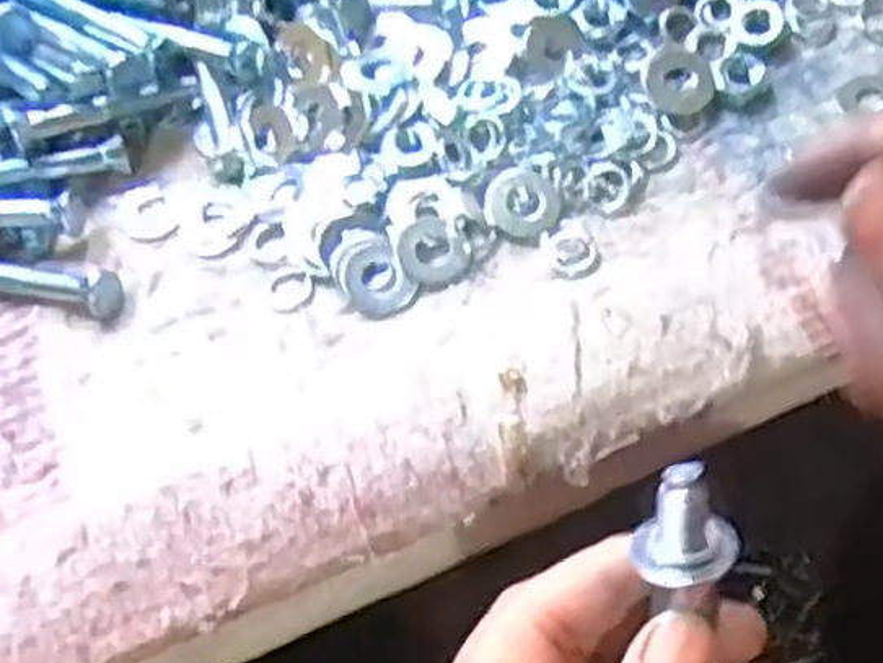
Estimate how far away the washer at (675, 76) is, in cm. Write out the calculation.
Endpoints: (678, 45), (678, 117)
Actual span: about 2.3 cm
Span in pixels = 117 - 45 = 72 px
Focal length: about 1030 px
Distance = focal length * actual span / span in pixels = 1030 * 2.3 / 72 = 32.9 cm
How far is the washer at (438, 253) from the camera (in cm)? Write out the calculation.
Endpoints: (396, 253), (470, 253)
Actual span: about 2.1 cm
Span in pixels = 470 - 396 = 74 px
Distance = focal length * actual span / span in pixels = 1030 * 2.1 / 74 = 29.2 cm
